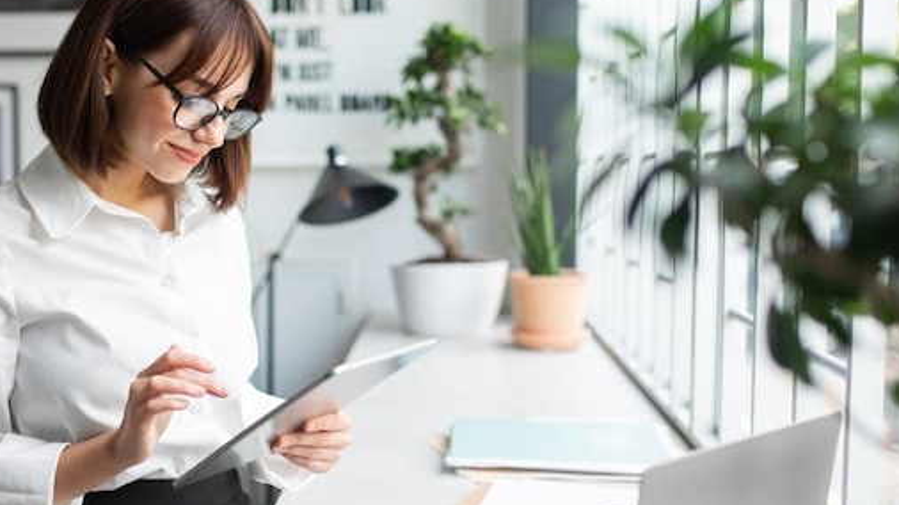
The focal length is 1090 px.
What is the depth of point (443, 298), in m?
2.873
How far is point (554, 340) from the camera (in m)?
2.650
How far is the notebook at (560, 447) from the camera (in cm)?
171.0
